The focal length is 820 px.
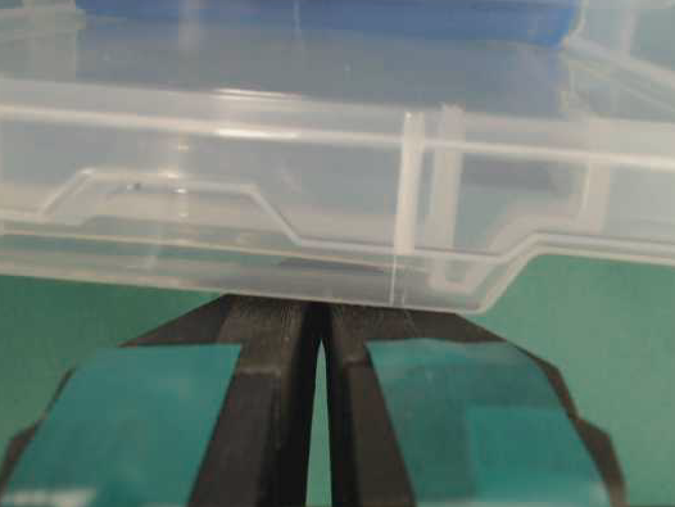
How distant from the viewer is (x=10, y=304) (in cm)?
29.6

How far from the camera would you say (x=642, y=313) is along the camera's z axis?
11.00 inches

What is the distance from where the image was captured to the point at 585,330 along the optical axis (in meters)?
0.282

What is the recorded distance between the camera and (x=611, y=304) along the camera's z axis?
11.00 inches

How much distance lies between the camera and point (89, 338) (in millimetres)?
297

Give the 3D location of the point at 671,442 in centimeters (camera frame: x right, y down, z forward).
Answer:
(11.7, 6.6, 29.1)

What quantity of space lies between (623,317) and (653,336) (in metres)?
0.013

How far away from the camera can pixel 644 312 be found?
10.99 inches

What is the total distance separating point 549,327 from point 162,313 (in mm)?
135

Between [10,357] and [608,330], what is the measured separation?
0.707ft

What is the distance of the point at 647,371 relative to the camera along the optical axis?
0.285 meters

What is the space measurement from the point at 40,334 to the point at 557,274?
0.186 meters

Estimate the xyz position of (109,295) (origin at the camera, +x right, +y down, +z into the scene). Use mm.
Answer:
(-82, 15, 291)

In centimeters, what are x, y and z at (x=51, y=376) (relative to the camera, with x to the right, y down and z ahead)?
(-10.7, 4.6, 30.3)

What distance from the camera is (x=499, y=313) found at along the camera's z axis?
0.283 metres

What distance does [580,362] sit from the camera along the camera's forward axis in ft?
0.937
